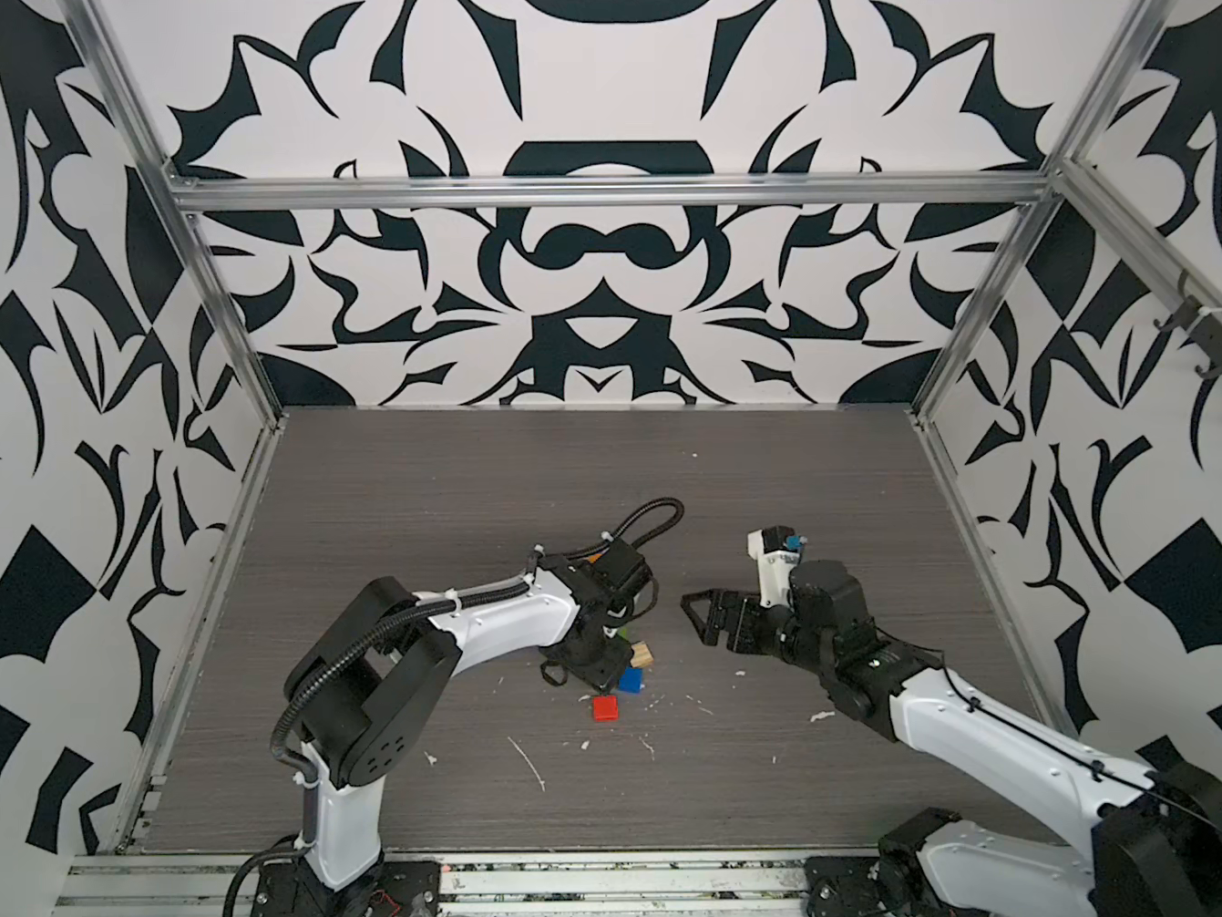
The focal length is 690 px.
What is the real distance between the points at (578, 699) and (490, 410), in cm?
58.4
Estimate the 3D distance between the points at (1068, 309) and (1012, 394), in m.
0.15
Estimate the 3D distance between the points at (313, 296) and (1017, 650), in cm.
118.2
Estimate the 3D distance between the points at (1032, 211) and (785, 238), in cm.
33.0
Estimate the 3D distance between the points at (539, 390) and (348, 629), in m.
0.80
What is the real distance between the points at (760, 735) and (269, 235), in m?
0.98
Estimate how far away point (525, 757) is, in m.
0.85
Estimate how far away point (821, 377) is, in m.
1.23
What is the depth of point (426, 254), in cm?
105.5
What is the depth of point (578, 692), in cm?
90.8
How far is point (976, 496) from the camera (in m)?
1.17
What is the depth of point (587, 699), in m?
0.90
